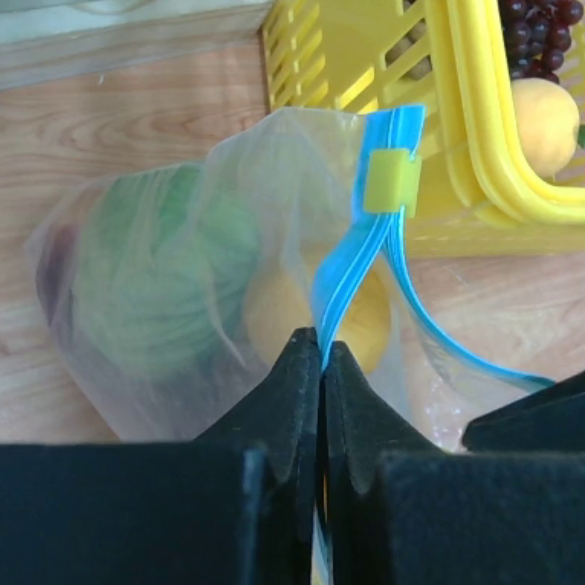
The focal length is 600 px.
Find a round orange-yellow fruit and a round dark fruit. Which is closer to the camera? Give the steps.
Round orange-yellow fruit: pixel (547, 113), depth ~ 42.7 cm
Round dark fruit: pixel (553, 60), depth ~ 47.8 cm
Depths: 42.7 < 47.8
Closer to the camera: round orange-yellow fruit
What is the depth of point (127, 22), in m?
0.332
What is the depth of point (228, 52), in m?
0.414
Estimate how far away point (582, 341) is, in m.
0.520
